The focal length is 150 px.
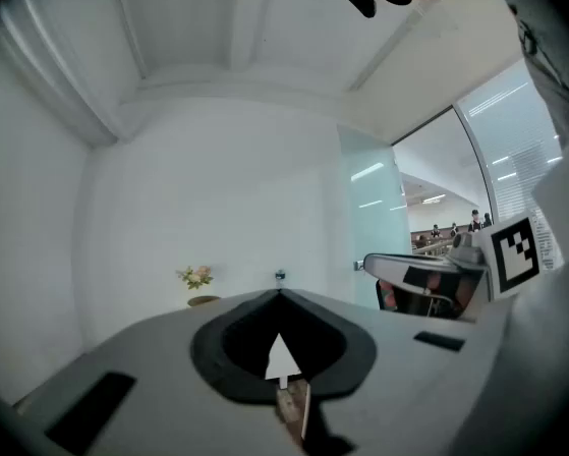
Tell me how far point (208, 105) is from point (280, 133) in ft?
2.29

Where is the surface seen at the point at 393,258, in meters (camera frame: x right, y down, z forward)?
(0.107, 0.031, 0.134)

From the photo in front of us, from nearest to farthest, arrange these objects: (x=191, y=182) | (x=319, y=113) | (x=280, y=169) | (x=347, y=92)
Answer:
(x=191, y=182)
(x=280, y=169)
(x=319, y=113)
(x=347, y=92)

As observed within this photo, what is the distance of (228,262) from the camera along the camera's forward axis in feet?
3.21

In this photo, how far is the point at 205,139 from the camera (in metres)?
0.98

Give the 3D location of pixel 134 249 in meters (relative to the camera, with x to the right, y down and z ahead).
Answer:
(-1.032, 0.172, 0.798)

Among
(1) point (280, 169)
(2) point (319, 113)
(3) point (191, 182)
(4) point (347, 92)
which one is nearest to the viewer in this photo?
(3) point (191, 182)

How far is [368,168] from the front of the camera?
4.226ft

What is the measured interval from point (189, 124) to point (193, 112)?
0.461 ft

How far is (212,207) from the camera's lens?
3.199ft

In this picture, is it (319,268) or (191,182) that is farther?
(319,268)

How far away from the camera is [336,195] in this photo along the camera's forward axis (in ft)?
4.08

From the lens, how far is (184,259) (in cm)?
90.1

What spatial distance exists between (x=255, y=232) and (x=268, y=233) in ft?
0.28

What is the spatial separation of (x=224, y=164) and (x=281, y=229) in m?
0.64

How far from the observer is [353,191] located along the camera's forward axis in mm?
1215

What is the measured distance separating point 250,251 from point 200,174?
0.66m

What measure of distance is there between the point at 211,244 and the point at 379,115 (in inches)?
92.38

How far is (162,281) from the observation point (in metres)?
0.84

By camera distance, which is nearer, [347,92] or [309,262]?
[309,262]

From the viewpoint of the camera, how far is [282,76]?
1275 mm

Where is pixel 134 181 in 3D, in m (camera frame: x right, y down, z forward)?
(-1.106, -0.326, 0.817)
